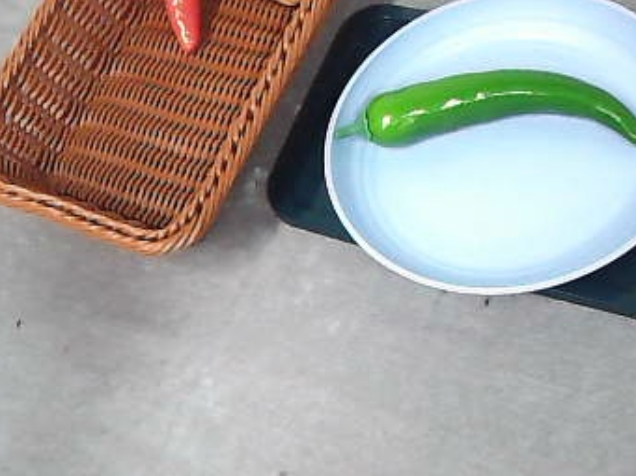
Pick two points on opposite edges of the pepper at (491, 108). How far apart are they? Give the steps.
Real span ≈ 14.2 cm
Edges: (366, 108), (627, 108)
Apparent span = 627 - 366 = 261 px
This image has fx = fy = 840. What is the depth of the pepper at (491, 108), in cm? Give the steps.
Depth = focal length × real span / apparent span = 840 × 14.2 / 261 = 45.7 cm
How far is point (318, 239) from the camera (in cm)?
51.4
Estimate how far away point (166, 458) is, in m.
0.493
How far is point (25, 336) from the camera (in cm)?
55.4
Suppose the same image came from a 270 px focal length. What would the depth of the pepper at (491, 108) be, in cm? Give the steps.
Depth = focal length × real span / apparent span = 270 × 14.2 / 261 = 14.7 cm
